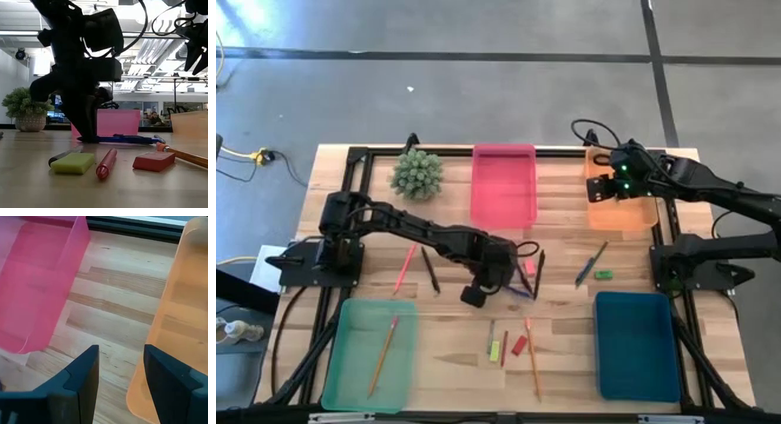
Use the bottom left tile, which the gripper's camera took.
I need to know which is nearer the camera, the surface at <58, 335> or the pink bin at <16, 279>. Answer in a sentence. Looking at the surface at <58, 335> and the pink bin at <16, 279>, what sits nearer the lens is the surface at <58, 335>.
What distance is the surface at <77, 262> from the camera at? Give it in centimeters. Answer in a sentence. The range from the camera to the surface at <77, 262> is 33.0 cm.
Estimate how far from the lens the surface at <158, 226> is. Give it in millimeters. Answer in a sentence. Relative to the camera, the surface at <158, 226> sits at a depth of 304 mm.
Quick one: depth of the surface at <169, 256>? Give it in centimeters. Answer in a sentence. In camera coordinates, the surface at <169, 256> has a depth of 30.4 cm.
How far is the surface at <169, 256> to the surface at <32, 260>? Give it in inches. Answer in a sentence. The distance from the surface at <169, 256> to the surface at <32, 260> is 10.1 in.
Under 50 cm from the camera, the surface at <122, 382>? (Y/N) Y
